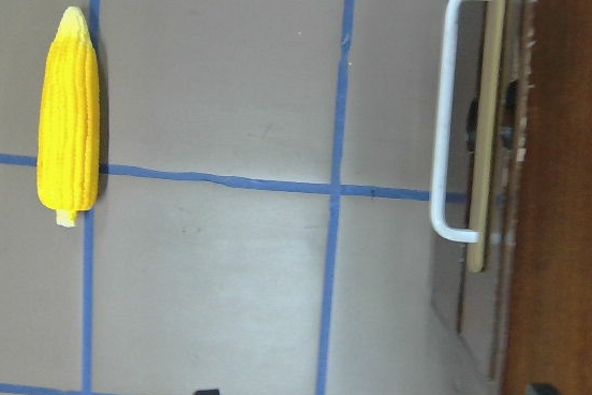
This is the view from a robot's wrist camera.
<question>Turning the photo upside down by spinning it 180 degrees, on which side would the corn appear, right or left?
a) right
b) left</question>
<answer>a</answer>
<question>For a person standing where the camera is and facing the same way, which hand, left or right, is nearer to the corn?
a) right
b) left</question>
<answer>b</answer>
